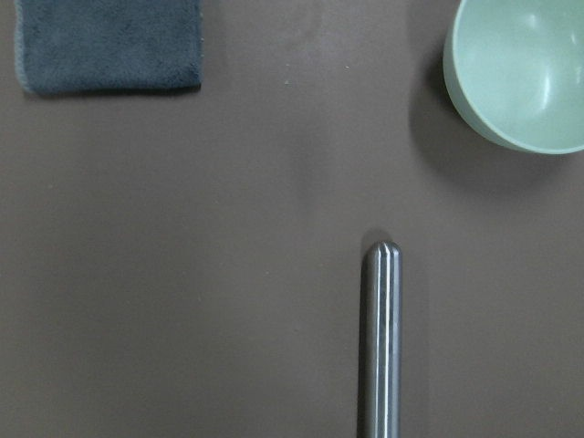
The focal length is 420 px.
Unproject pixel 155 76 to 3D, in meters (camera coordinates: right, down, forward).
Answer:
(-0.095, -0.098, 0.291)

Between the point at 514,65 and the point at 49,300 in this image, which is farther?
the point at 514,65

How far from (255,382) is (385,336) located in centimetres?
9.9

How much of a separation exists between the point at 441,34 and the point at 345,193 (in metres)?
0.141

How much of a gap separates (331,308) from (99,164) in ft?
0.644

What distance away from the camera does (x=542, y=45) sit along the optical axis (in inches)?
12.37

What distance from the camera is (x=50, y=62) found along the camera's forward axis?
0.284 metres

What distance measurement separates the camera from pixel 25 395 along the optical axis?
0.965 ft

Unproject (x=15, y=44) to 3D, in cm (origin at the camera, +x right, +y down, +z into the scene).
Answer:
(-18.6, -11.6, 28.2)

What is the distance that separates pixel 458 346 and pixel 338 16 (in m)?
0.262

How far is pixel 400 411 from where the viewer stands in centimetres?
31.4

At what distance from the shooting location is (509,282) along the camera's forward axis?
32.2 centimetres

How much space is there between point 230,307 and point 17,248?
0.504 ft

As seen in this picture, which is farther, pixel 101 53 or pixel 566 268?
pixel 566 268

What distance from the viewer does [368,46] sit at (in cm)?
31.3

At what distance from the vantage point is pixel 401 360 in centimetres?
31.5

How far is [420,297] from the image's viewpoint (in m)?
0.316

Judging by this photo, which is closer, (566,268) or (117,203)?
(117,203)

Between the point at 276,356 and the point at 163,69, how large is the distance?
217 mm

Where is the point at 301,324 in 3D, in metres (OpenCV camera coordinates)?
(0.006, 0.078, 0.309)

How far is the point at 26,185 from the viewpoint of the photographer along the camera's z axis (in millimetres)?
295
